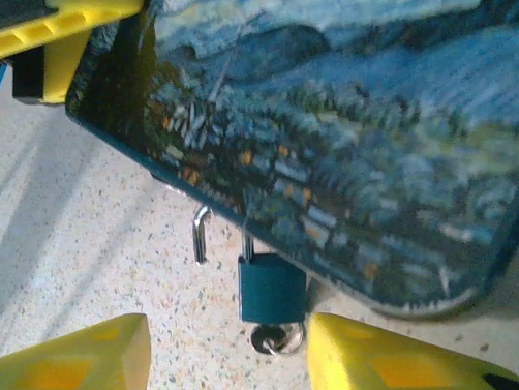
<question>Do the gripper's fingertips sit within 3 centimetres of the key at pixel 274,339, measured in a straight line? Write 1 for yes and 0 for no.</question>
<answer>0</answer>
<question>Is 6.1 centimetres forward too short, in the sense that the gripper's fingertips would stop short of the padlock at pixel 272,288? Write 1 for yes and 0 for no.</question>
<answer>0</answer>
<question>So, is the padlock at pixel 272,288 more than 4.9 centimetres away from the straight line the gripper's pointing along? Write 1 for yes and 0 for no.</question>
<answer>0</answer>
